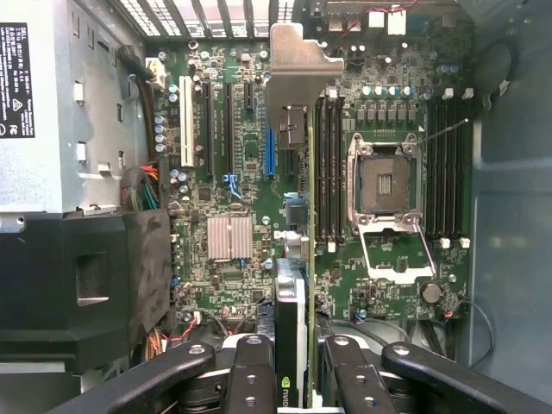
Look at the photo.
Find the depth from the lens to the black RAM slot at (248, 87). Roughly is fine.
about 33 centimetres
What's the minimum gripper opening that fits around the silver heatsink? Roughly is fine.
about 4 centimetres
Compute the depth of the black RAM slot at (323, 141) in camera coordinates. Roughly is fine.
about 34 centimetres
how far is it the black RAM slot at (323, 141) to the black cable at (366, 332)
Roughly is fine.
about 19 centimetres
